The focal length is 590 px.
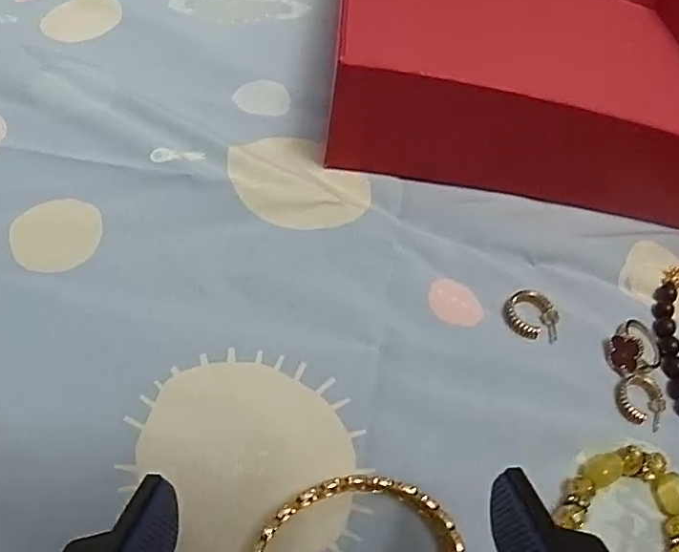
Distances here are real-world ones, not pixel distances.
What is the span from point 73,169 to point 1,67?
0.094 m

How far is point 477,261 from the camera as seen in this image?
202mm

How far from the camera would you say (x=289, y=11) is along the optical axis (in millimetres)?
284

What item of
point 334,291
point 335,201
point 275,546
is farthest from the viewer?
point 335,201

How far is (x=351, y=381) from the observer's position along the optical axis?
17.0cm

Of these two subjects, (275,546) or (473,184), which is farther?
(473,184)

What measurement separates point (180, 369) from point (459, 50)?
21.2 centimetres

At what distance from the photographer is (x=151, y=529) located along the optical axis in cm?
9.7

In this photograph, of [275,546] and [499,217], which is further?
[499,217]

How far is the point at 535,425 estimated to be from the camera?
169mm

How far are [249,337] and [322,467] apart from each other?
0.045 m

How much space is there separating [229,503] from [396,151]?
0.132 meters

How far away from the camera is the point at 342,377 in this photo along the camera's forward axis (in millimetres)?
170

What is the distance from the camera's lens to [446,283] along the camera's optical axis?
195 mm

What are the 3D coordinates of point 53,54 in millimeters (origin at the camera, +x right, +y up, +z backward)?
(-136, 109, -245)

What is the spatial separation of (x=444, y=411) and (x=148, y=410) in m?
0.086

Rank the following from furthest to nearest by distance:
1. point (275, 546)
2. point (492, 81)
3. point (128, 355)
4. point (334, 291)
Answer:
1. point (492, 81)
2. point (334, 291)
3. point (128, 355)
4. point (275, 546)

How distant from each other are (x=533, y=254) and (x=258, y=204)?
100 mm

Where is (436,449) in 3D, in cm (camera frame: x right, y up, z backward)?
(2.8, -4.9, -16.1)

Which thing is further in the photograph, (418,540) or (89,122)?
(89,122)

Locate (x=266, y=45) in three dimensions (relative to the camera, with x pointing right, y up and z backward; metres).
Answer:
(-0.034, 0.110, -0.263)

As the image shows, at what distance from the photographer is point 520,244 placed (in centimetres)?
20.9

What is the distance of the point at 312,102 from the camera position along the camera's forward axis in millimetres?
241
